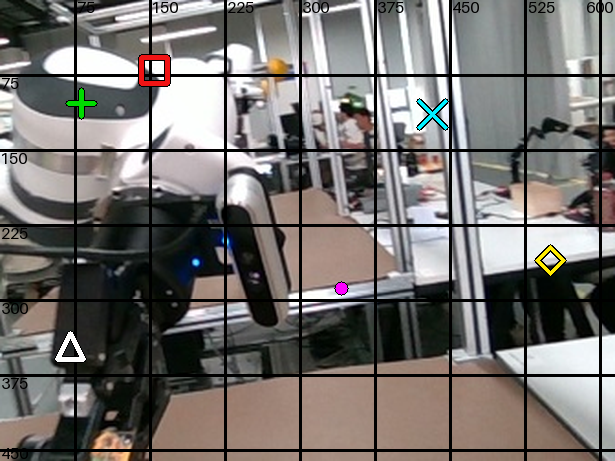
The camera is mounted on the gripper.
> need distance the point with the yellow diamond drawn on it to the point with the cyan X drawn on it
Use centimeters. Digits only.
98.5
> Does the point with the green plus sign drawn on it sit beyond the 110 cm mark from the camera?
No.
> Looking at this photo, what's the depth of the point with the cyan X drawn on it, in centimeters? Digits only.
130.6
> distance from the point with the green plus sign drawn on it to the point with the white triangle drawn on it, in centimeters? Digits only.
15.4
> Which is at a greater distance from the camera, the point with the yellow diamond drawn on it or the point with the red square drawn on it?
point with the yellow diamond drawn on it
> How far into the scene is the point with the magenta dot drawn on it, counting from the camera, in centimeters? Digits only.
204.9
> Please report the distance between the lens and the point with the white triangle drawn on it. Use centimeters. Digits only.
43.3
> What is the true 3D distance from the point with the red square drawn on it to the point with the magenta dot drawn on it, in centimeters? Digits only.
160.1
